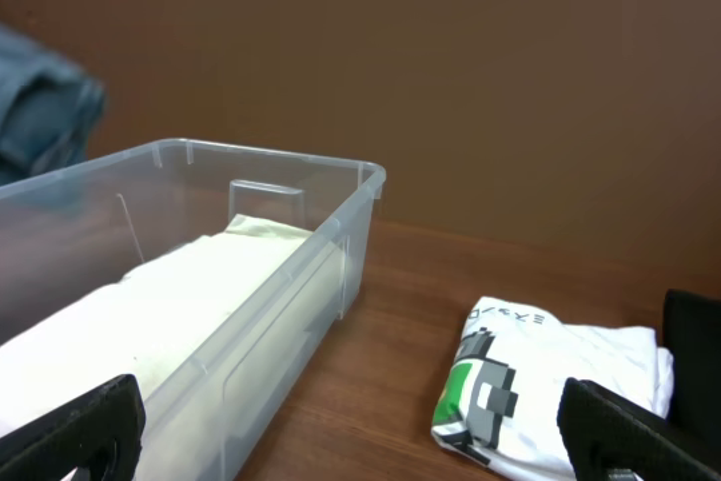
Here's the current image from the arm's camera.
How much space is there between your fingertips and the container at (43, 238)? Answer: About 39 centimeters
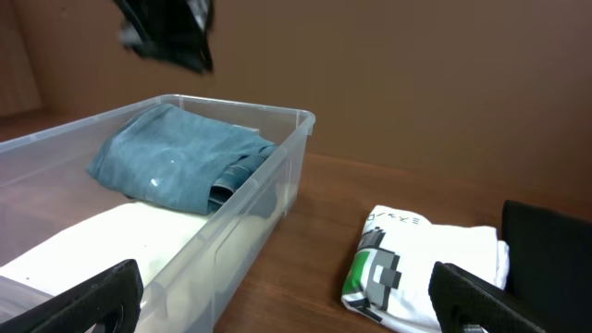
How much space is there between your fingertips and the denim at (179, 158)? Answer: About 35 centimeters
